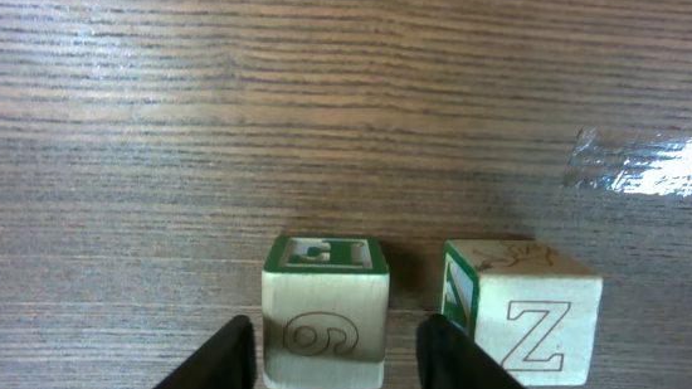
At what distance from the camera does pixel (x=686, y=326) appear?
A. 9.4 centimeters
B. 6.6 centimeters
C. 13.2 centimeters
C
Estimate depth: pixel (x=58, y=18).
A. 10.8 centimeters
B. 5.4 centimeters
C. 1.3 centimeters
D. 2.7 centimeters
A
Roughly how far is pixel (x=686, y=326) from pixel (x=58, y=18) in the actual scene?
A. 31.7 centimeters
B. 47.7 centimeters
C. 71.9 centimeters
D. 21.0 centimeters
D
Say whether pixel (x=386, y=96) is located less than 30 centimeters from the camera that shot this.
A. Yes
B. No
A
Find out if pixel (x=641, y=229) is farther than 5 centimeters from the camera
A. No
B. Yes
B
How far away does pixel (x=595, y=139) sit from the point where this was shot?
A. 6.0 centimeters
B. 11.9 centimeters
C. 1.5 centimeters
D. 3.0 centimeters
B
